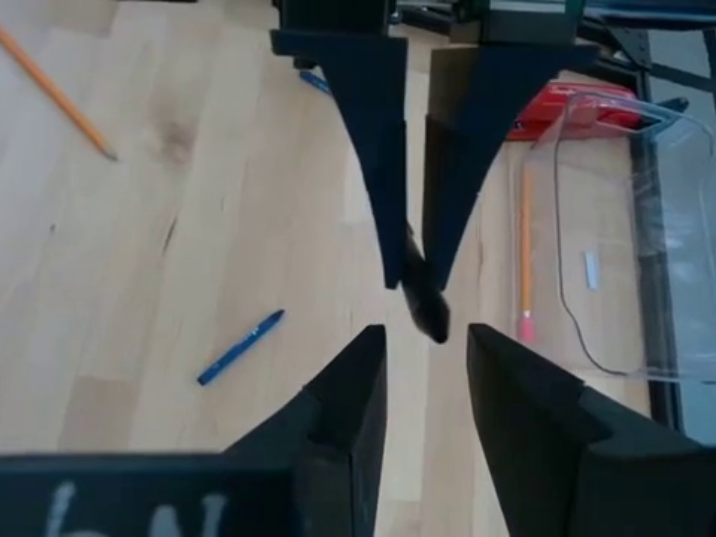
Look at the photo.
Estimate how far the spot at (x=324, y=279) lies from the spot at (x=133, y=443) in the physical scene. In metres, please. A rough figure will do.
0.20 m

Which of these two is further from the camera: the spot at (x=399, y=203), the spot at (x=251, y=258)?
the spot at (x=251, y=258)

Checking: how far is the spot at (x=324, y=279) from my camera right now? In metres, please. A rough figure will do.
0.44 m

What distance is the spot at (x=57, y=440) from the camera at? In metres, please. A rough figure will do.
0.37 m

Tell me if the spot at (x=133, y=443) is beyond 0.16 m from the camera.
yep

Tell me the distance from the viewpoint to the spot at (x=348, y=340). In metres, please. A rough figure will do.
0.43 m

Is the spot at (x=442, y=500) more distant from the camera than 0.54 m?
nope

